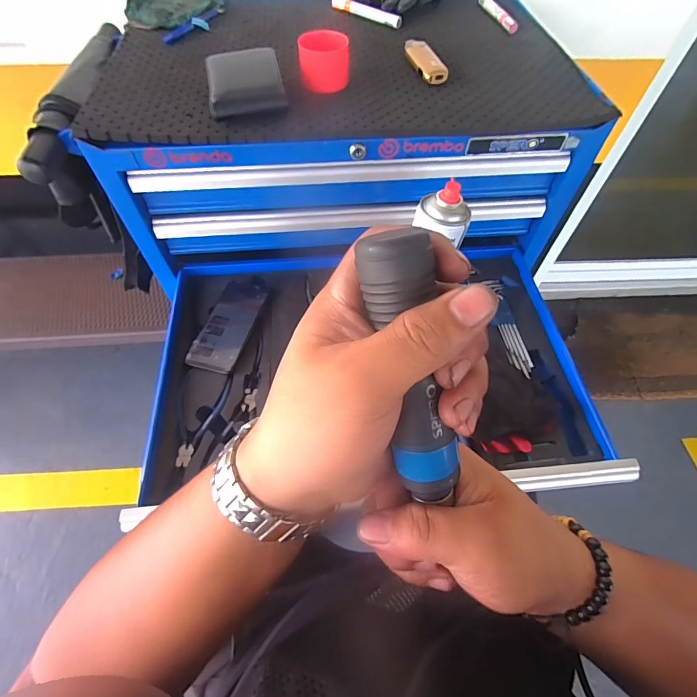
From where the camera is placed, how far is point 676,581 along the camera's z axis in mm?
232

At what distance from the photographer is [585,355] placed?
143.6 cm

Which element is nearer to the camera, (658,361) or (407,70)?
(407,70)

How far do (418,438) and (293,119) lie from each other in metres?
0.450

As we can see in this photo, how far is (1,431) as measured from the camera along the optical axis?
1.210 meters

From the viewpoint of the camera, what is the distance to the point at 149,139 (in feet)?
1.467

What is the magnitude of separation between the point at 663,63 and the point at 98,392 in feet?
5.978

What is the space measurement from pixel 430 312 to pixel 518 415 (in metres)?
0.448

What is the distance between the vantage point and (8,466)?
1.182 meters

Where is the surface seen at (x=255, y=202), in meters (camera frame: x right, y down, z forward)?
(-0.158, -0.246, 0.649)

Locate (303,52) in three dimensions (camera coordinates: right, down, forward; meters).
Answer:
(-0.058, -0.383, 0.495)

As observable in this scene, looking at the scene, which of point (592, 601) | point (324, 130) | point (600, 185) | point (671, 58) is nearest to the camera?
point (592, 601)

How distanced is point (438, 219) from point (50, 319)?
42.40 inches

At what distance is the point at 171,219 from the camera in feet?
1.916

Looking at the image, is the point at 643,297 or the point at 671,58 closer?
the point at 671,58

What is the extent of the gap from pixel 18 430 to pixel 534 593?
5.091 feet

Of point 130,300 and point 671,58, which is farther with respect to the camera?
point 130,300

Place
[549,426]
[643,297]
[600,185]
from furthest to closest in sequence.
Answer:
1. [643,297]
2. [600,185]
3. [549,426]

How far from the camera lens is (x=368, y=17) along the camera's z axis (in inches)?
25.15

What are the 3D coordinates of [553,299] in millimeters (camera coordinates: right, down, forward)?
(804, -193, 1505)

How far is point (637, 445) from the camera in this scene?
1.334m

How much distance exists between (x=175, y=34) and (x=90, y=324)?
80.4 centimetres

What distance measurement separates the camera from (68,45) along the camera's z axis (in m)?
0.859
